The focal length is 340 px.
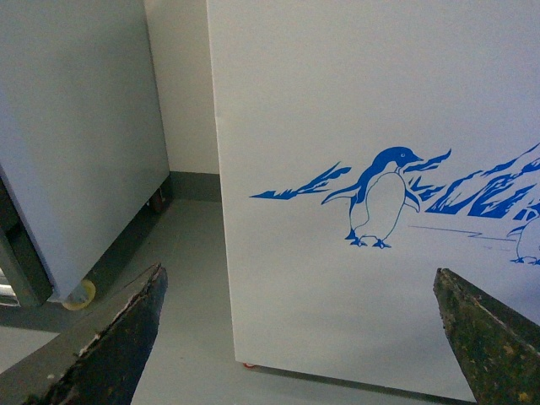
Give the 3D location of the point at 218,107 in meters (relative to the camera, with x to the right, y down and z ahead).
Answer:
(-0.054, -0.105, 0.355)

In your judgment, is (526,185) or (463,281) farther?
(526,185)

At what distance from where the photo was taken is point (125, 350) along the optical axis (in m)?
0.077

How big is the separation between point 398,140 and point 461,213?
0.110 metres

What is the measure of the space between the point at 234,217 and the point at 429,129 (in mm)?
238

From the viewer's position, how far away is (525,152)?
0.321m

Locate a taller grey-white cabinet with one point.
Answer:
(77,126)

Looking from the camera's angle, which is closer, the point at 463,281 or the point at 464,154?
the point at 463,281

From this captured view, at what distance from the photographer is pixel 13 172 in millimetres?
520

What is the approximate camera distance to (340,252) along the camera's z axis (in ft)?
1.363

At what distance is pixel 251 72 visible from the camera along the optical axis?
332 millimetres

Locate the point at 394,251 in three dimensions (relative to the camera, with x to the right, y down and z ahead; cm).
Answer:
(14.8, 5.3, 39.9)

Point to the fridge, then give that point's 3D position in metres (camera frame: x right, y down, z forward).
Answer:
(337, 101), at (0.067, -0.104, 0.330)

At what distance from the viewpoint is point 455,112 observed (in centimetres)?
31.6

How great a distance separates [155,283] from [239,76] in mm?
288

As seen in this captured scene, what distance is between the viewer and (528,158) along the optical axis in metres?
0.323

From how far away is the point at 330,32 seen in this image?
11.94 inches

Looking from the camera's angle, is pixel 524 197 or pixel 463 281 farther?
pixel 524 197

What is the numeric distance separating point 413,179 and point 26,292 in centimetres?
65.3
